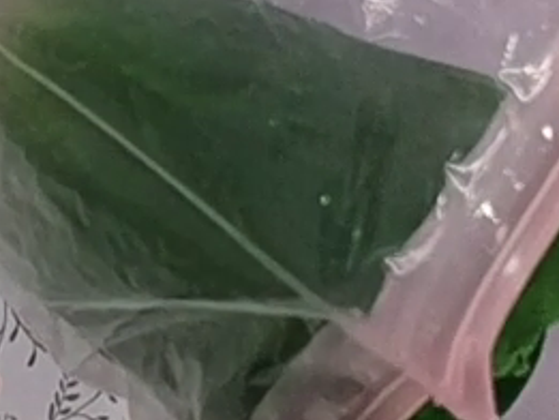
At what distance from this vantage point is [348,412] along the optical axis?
8.9 cm

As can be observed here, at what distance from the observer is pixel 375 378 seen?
0.09m

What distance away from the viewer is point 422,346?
0.08m

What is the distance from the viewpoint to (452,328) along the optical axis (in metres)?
0.08

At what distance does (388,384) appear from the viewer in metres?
0.09

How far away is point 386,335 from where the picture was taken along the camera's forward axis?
8.5 centimetres

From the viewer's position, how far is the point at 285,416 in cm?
9.3
